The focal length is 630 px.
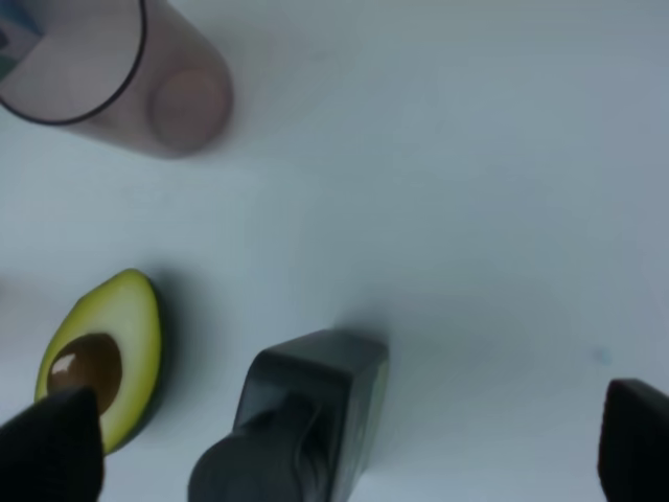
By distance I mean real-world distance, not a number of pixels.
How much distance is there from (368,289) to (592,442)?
11.9cm

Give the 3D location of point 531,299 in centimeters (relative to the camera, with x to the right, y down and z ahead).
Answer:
(8.8, 2.1, 29.0)

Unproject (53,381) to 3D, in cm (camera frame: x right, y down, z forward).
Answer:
(-12.5, 5.7, 28.3)

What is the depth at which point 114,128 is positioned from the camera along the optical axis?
24.5cm

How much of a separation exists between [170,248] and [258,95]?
0.089 m

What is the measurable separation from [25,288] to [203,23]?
0.546 feet

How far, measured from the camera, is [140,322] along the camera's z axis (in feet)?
0.956

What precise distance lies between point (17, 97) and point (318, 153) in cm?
13.2

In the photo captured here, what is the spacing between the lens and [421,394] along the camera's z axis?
298 millimetres

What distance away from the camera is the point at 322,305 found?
309 millimetres

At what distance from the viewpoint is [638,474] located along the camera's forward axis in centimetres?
10.0

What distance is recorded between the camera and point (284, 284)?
31.3 cm

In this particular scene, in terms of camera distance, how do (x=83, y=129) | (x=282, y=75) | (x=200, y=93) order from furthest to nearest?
(x=282, y=75), (x=200, y=93), (x=83, y=129)

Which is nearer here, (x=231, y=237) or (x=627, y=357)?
(x=627, y=357)

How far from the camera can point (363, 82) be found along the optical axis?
1.014 feet

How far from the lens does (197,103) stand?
0.282 m

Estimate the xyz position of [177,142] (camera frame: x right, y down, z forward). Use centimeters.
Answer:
(-7.3, -5.0, 29.3)

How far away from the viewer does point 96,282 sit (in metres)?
0.332

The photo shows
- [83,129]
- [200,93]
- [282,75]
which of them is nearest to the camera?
[83,129]

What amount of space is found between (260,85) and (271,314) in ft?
0.374

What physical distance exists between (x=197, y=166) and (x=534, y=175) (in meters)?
0.164

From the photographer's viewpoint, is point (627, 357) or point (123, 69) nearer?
point (627, 357)

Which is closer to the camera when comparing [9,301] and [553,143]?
[553,143]
